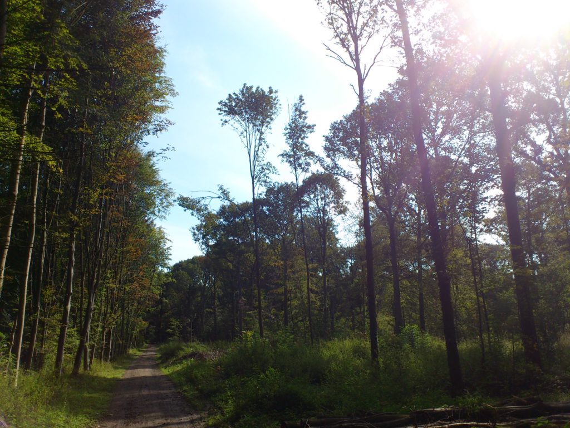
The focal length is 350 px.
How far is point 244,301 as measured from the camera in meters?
41.6

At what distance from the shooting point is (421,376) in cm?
1034

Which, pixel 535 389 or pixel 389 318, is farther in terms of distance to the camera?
pixel 389 318

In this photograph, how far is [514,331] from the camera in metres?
11.3

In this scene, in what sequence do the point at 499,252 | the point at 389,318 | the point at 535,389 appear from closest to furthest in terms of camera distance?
the point at 535,389 < the point at 499,252 < the point at 389,318

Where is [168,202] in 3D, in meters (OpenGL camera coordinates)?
(-8.41, 0.86, -25.16)

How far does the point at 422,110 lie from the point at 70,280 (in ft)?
59.5

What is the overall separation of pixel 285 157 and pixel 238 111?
5.35 meters

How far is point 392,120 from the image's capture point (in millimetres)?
20078

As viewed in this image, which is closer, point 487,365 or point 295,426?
point 295,426

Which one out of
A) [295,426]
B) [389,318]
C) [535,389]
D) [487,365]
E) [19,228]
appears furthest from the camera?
[389,318]

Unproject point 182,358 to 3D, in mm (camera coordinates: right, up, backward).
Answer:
(-7658, -10830, -26156)

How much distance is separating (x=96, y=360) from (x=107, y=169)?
52.5ft

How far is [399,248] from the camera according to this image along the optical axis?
90.5 ft

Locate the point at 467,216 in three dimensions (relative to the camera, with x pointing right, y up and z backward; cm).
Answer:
(569, -8, -1085)

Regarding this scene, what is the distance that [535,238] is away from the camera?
65.1ft

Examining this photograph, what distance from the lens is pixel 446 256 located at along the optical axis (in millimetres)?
18984

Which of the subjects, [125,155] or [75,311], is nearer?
[125,155]

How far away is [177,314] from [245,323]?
39157 mm

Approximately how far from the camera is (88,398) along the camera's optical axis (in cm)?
1230

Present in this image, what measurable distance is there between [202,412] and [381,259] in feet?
75.3

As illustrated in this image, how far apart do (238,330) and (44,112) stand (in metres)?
36.1

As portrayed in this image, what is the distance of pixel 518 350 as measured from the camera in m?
11.1
